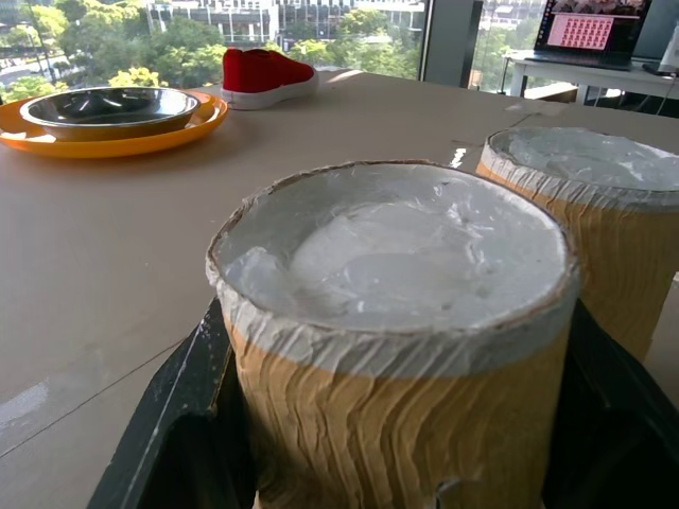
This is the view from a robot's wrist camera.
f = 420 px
Prompt: Distance between point x=225, y=106 and point x=47, y=123 please
(Unit: metres)
Response: Approximately 0.148 meters

Prompt: What's the range from the camera to point x=37, y=374 in metres?
Response: Approximately 0.140 meters

Prompt: Judging from the image, how far is point x=146, y=161 from point x=661, y=265 in metres?
Response: Approximately 0.338 meters

Prompt: Camera distance of point x=228, y=382 in metres?
Response: Approximately 0.064 meters

Prompt: How far is point x=225, y=106 beyond point x=146, y=161 as seen from the camera in metres?
Response: Approximately 0.069 meters

Prompt: Can you tell if point x=47, y=123 is closer to the camera than point x=241, y=56?
Response: Yes

